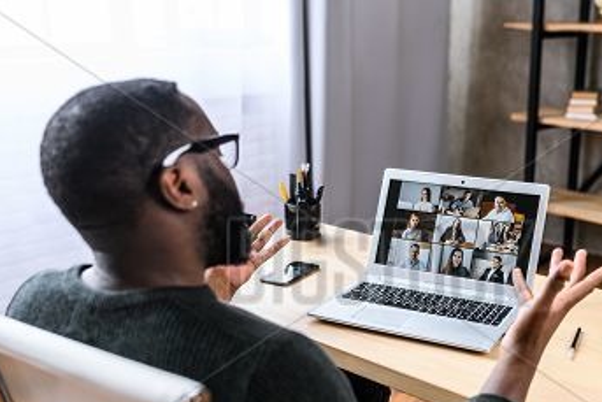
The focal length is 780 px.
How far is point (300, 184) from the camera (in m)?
1.78
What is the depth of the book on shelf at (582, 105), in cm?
322.5
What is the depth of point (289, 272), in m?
1.56
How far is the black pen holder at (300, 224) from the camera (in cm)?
177.5
